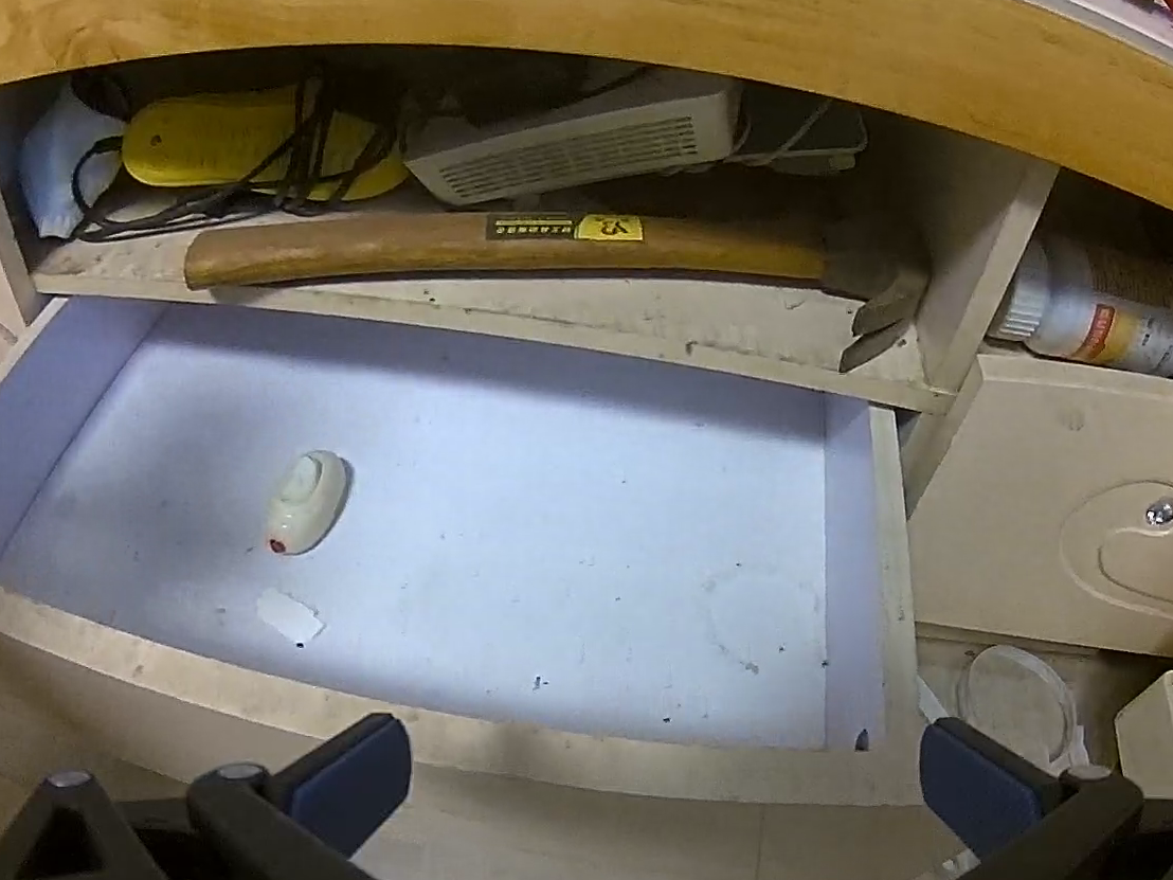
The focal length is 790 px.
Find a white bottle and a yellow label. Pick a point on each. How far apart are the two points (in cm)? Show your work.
White bottle: pixel (1088, 304), depth ~ 29.9 cm
Yellow label: pixel (594, 227), depth ~ 30.5 cm
Gap in the image plane ~ 21.7 cm
Depth gap = 30.5 - 29.9 = 0.6 cm
Straight-line distance = sqrt(gap in the image plane**2 + depth gap**2) = sqrt(21.7**2 + 0.6**2) = 21.7 cm
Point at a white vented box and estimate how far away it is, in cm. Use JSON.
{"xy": [659, 122], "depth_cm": 29.0}
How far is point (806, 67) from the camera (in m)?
0.197
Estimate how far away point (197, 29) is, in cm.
18.9
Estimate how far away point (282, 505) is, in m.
0.313
